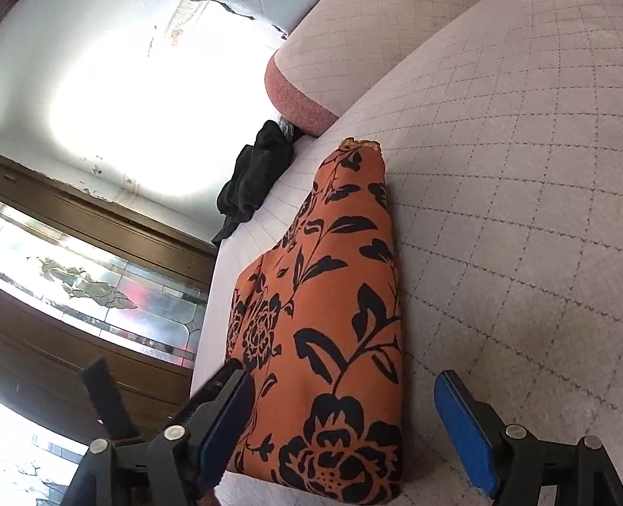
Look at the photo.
Is the distance from the camera to point x=234, y=276 smaller than the distance from the camera to point x=195, y=324?
Yes.
Tell me if point x=319, y=101 is beyond 1 metre from the camera.
No.
Can you measure point x=319, y=101 to point x=195, y=324 (meters)? Round it. Just the number.
0.99
What is the distance between the camera and point x=444, y=313 (meters)? Round it. Just the number.
0.16
Say how far point x=318, y=91 is from point x=444, y=313. Report lengths in meters. Round it. Just the number.
0.56
